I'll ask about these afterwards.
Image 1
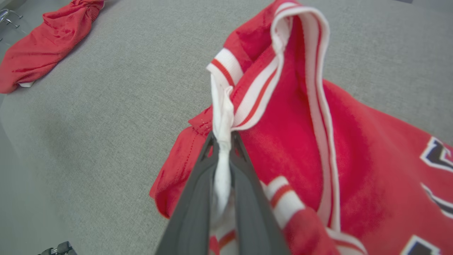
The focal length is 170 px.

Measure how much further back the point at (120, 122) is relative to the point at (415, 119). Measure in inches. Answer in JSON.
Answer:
{"answer_in": 2.5}
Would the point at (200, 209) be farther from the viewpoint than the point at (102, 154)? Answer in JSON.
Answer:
{"answer": false}
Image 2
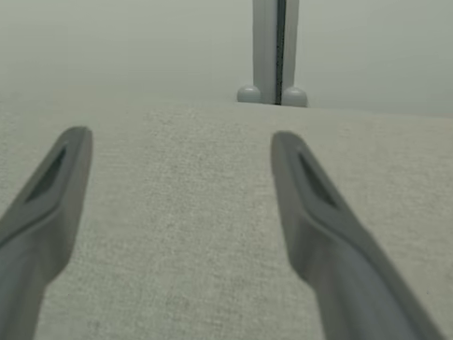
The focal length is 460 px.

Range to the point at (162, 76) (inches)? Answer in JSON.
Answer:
{"answer_in": 29.8}
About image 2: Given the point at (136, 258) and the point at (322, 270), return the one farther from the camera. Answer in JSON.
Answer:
{"answer": "point at (136, 258)"}
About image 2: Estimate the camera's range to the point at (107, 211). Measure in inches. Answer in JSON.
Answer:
{"answer_in": 11.7}
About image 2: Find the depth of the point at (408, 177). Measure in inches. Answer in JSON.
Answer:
{"answer_in": 13.0}
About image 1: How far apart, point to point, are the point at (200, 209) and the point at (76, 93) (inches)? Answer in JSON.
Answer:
{"answer_in": 11.6}
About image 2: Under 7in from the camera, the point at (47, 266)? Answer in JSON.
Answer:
{"answer": true}
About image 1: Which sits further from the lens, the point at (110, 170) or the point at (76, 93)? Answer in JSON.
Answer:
{"answer": "point at (76, 93)"}
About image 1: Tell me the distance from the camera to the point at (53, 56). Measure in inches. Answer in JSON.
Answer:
{"answer_in": 11.5}
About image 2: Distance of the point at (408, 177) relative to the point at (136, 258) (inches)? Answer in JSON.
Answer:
{"answer_in": 7.6}
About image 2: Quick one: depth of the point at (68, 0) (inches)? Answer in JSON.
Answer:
{"answer_in": 28.1}
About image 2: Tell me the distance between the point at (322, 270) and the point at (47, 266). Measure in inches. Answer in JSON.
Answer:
{"answer_in": 1.9}
